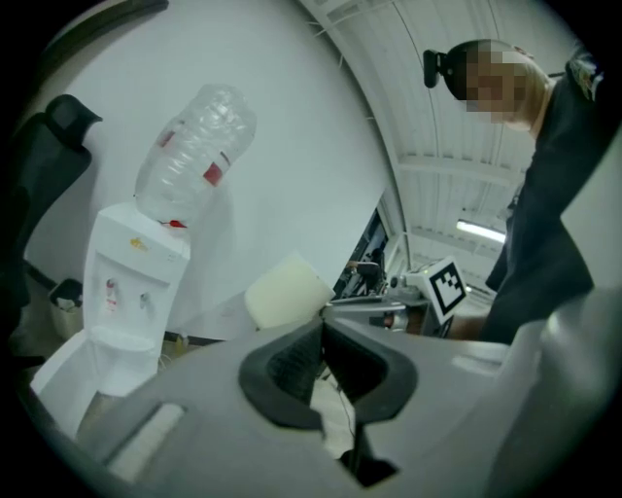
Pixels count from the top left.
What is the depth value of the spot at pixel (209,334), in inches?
32.7
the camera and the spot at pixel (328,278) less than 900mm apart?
No.
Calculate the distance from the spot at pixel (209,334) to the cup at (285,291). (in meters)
1.151
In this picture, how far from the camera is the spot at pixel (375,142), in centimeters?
151.1
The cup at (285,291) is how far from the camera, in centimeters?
16.3
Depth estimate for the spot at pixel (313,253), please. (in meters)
1.327
